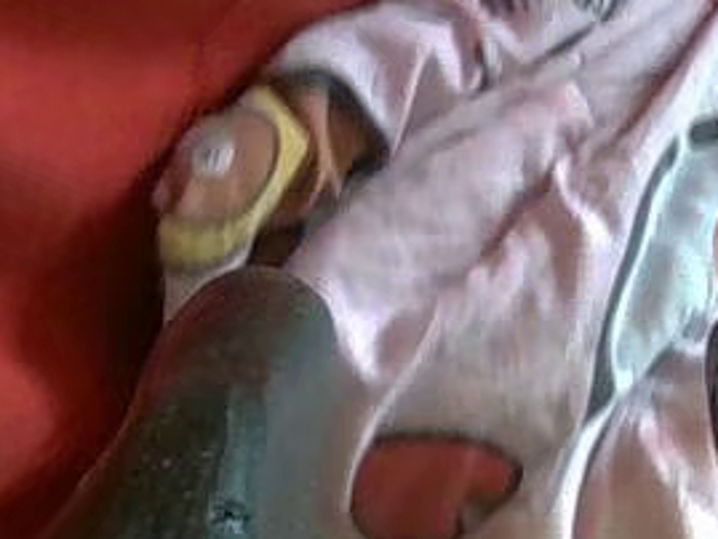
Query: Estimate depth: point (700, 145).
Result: Approx. 38.8 centimetres
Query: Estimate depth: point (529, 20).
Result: Approx. 39.4 centimetres
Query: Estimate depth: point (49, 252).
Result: Approx. 29.9 centimetres
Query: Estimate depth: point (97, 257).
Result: Approx. 32.1 centimetres
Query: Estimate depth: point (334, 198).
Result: Approx. 35.6 centimetres
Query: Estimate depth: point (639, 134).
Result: Approx. 37.7 centimetres
